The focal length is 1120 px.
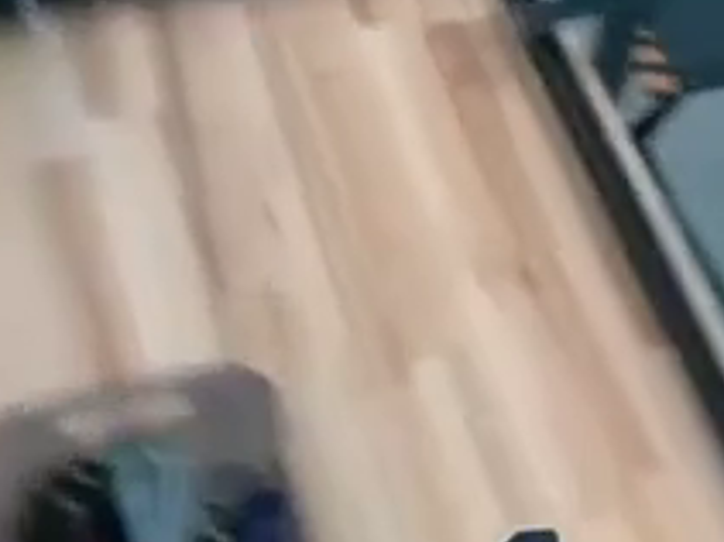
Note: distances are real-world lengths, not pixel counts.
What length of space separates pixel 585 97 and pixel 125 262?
1.033 feet

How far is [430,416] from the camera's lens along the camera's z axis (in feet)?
2.075

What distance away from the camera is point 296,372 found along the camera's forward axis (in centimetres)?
65.2

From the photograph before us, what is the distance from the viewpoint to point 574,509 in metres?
0.598

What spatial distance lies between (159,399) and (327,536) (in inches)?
4.71

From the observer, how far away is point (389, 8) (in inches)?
32.61

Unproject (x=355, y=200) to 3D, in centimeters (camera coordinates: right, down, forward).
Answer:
(-0.1, -4.3, 72.5)

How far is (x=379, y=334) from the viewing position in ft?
2.185

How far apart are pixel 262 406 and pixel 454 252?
15.7cm

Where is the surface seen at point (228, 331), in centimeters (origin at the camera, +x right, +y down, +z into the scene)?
(-7.2, 3.6, 66.7)

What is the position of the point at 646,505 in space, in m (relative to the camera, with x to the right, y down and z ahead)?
(0.157, 0.130, 0.598)

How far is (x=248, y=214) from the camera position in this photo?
0.716 meters

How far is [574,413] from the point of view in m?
0.633

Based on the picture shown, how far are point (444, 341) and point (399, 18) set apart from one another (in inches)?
10.73

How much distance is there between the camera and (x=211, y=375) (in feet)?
2.083

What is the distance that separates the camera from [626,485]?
0.606m

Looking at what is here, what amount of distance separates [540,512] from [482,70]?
13.25 inches
